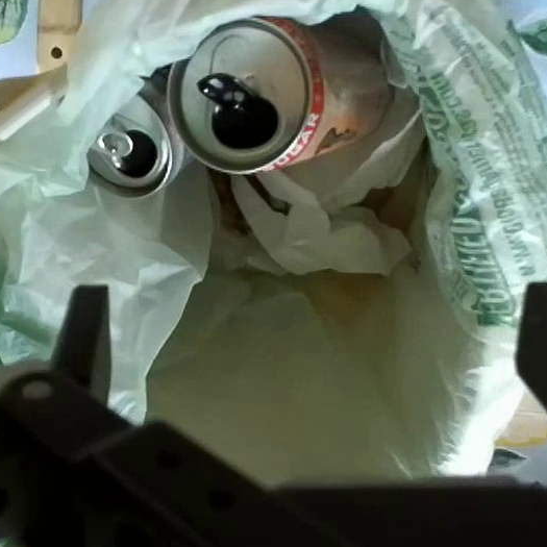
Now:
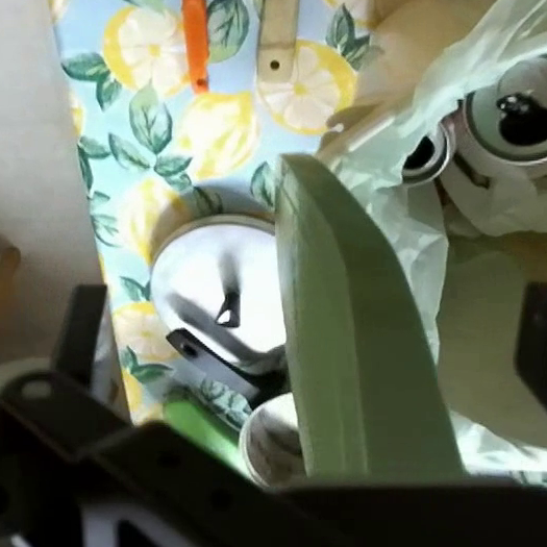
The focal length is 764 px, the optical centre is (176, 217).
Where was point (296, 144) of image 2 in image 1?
hidden
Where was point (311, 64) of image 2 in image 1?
hidden
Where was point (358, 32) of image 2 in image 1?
hidden
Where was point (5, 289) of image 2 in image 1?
out of view
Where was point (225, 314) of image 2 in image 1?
hidden
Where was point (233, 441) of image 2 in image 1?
hidden
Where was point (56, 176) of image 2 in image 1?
out of view
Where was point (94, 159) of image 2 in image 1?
out of view
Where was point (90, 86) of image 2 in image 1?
out of view
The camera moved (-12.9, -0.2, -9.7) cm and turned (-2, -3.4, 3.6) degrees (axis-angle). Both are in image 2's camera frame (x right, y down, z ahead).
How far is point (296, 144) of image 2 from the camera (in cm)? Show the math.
Match in image 1: hidden, so can't triangulate
Depth by eye ≈ 62.0 cm
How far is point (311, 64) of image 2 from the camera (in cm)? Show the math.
Match in image 1: hidden, so can't triangulate
Depth by eye ≈ 58.5 cm
